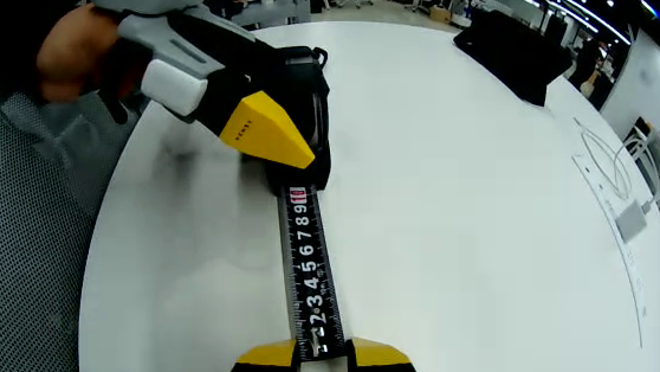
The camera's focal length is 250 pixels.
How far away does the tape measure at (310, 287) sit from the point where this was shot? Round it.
~13 centimetres
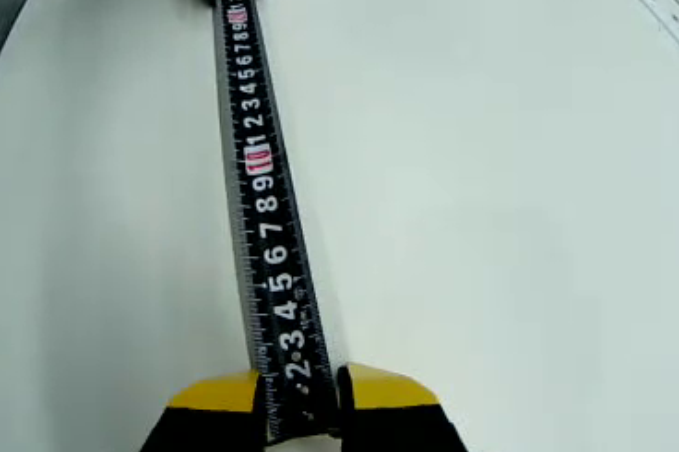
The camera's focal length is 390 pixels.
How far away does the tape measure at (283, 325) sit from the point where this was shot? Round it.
~13 centimetres
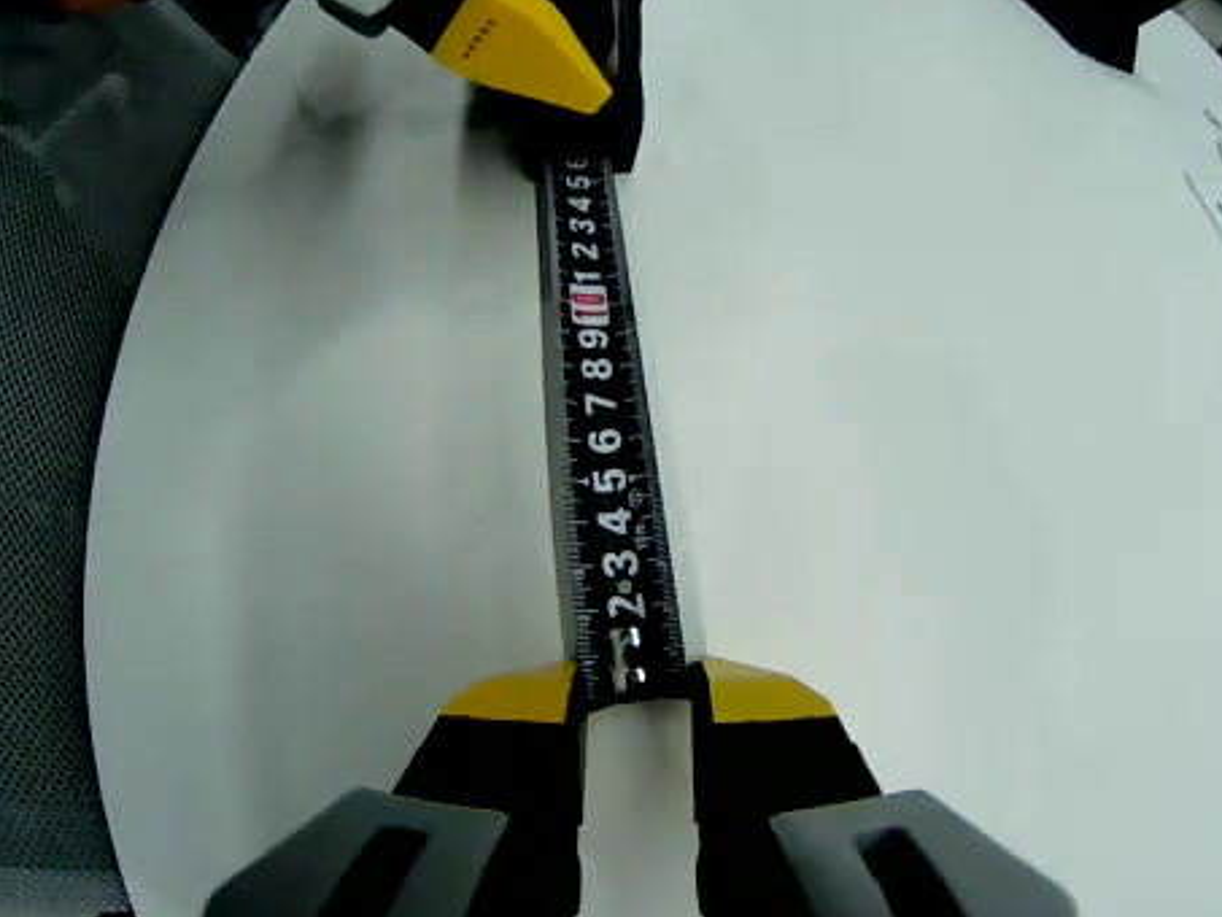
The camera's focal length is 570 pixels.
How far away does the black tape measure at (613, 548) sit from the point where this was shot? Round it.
~13 centimetres
